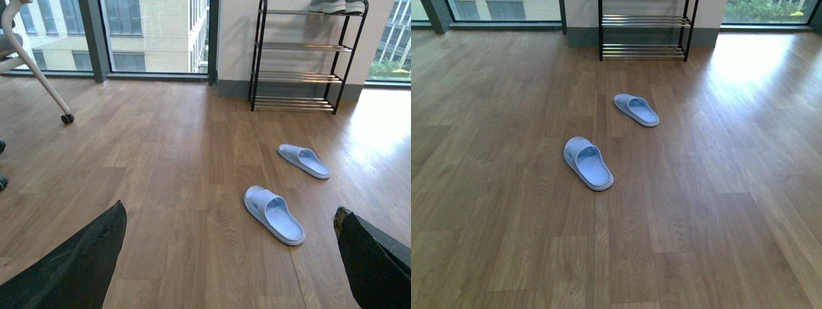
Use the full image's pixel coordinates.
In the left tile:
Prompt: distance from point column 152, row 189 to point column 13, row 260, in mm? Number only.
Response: 413

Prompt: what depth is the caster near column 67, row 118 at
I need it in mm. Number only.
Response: 1330

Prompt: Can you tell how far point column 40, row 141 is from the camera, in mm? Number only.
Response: 1156

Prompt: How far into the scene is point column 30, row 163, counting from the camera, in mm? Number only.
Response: 1007

